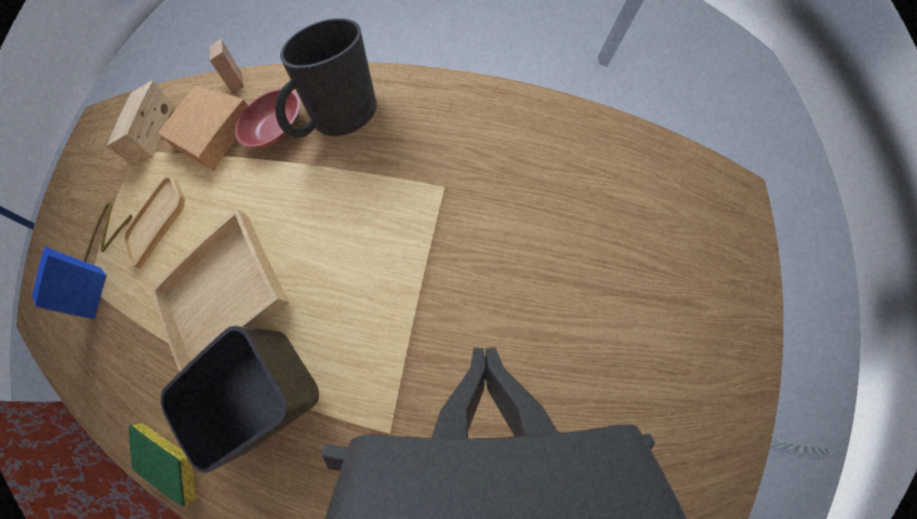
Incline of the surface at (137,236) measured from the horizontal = 0 deg
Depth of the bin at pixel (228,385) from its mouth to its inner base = 6.0 centimetres
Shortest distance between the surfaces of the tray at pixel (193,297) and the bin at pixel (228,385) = 1.0 centimetres
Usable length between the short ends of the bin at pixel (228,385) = 12.2 centimetres
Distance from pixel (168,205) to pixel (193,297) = 13.6 centimetres
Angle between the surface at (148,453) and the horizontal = 0 deg
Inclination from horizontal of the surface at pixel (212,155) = 90 deg
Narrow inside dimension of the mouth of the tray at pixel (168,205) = 6.1 centimetres
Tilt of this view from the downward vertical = 15 deg
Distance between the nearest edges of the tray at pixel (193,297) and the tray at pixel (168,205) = 6.5 centimetres
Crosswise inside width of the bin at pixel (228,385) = 7.2 centimetres
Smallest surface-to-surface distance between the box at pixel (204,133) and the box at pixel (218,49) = 2.1 centimetres
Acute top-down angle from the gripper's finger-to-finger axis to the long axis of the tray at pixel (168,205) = 48 deg
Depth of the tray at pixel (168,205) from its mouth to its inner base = 0.8 centimetres
